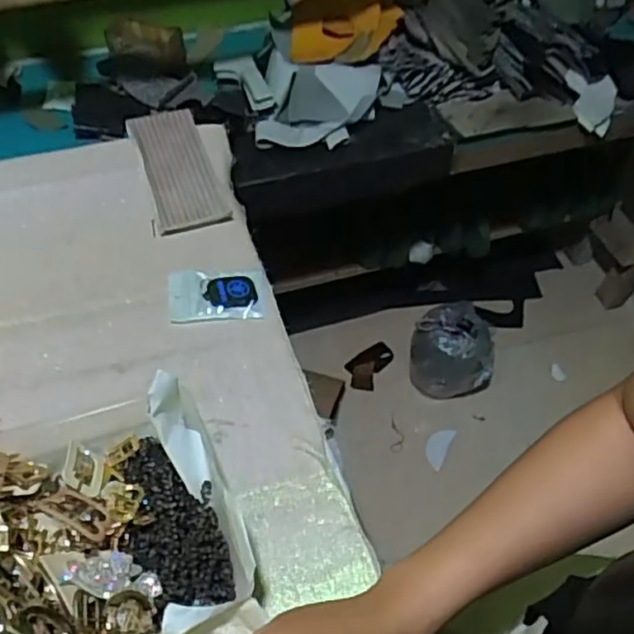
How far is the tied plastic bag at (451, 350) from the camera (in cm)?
143.7
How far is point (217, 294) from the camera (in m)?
0.68
